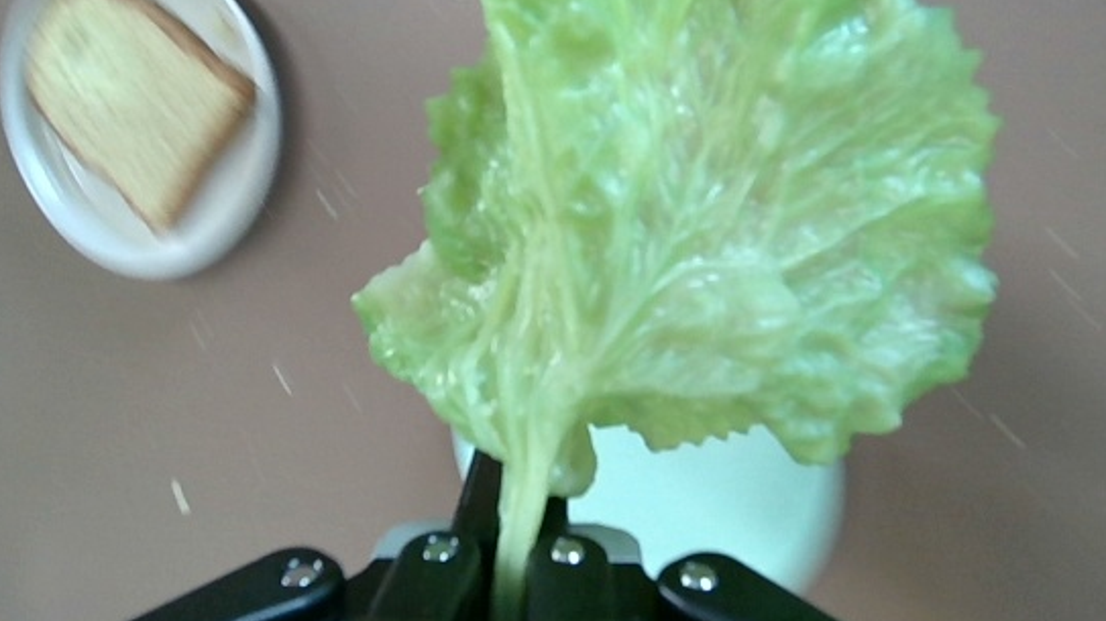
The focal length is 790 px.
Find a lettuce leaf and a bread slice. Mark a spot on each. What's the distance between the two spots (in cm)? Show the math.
Lettuce leaf: at (705, 208), depth ≈ 12.8 cm
Bread slice: at (145, 102), depth ≈ 47.5 cm
Difference across the image ≈ 29.0 cm
Depth difference = 47.5 - 12.8 = 34.7 cm
Distance = √(difference across the image² + depth difference²) = √(29.0² + 34.7²) = 45.2 cm
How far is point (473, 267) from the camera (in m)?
0.14
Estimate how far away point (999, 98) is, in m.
0.37
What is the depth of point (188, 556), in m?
0.53
